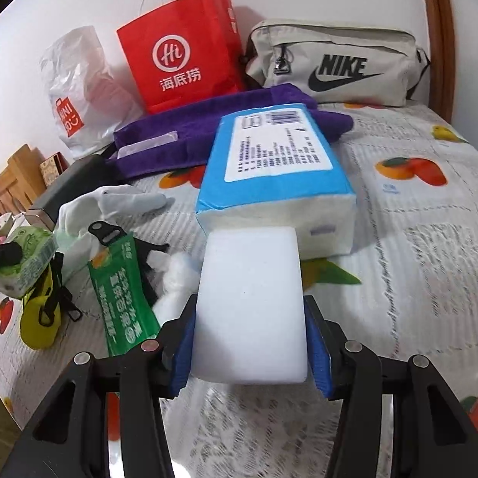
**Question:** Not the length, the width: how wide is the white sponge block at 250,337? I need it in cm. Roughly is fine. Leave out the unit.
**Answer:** 5

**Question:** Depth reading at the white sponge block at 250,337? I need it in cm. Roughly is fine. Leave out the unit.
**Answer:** 9

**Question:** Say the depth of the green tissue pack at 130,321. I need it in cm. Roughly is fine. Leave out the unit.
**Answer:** 13

